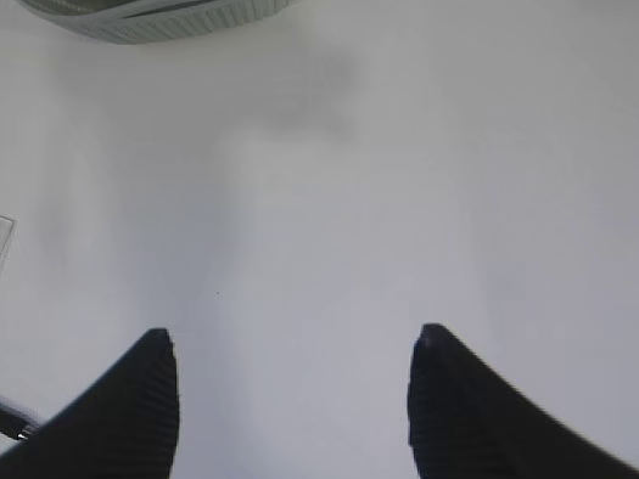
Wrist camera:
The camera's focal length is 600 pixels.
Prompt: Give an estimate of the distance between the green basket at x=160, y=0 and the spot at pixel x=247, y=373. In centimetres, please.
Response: My estimate is 21 centimetres.

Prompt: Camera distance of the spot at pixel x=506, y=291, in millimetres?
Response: Approximately 346 millimetres.

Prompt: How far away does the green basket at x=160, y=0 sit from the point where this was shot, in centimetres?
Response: About 24 centimetres from the camera.

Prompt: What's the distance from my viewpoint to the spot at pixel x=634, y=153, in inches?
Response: 13 inches.

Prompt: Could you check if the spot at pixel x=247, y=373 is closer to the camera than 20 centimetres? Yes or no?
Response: no

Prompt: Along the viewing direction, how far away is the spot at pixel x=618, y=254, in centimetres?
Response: 34 centimetres.

